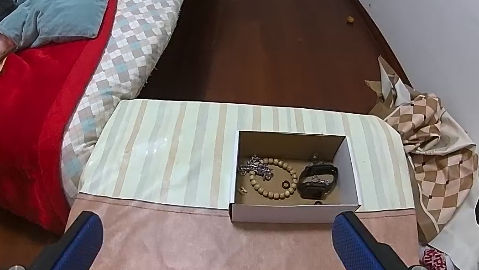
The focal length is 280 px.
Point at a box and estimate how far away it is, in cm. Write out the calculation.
Position in the image: (294, 148)
Edges: (294, 223), (297, 133)
Apparent span = sqrt((297 - 294)^2 + (223 - 133)^2) = 90 px
Physical span: about 13.6 cm
Distance from the camera = focal length * physical span / apparent span = 280 * 13.6 / 90 = 42.3 cm
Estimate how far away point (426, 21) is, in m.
0.921
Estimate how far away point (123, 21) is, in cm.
71.5
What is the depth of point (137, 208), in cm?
42.0
